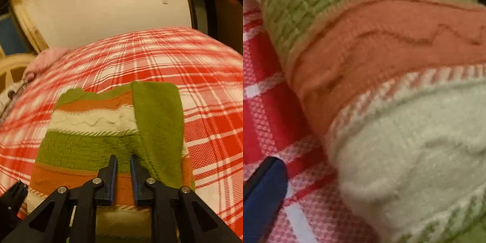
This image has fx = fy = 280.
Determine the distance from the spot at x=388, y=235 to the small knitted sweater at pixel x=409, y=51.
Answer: about 55 mm
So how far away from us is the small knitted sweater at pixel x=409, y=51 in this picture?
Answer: about 81 mm
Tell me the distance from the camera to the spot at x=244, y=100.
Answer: about 133 mm
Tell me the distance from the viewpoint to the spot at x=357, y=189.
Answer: about 76 mm
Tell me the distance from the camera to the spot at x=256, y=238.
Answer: about 88 mm
